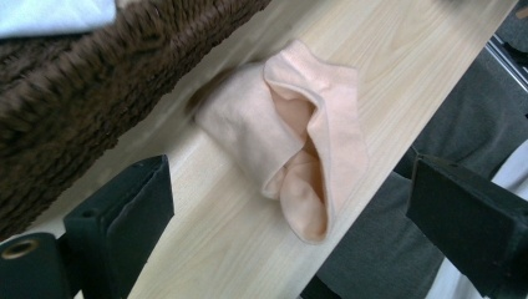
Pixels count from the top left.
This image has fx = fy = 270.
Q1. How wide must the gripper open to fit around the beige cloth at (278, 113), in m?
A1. about 0.130 m

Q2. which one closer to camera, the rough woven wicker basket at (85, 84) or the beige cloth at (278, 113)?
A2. the rough woven wicker basket

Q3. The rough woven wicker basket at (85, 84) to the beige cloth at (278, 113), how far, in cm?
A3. about 12.9 cm

